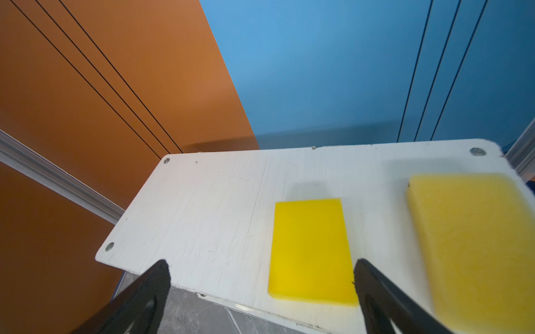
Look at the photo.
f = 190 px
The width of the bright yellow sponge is 7.0 centimetres.
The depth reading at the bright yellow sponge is 17.2 centimetres.
